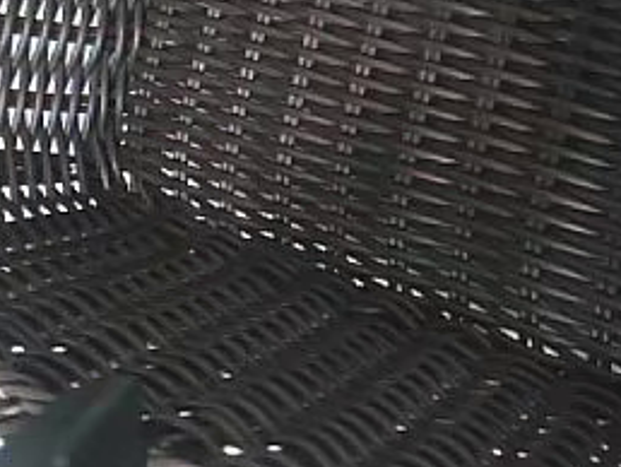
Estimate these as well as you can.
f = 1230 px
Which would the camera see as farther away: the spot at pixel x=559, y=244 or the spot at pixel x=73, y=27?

I think the spot at pixel x=73, y=27.

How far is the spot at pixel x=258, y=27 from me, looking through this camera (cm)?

Maybe 37.8 cm.

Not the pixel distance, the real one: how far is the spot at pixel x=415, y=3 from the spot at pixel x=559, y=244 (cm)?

roughly 8.4 cm

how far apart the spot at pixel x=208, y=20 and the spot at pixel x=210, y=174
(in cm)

4.9 cm or so.

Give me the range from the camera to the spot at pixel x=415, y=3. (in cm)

35.0 cm or so.

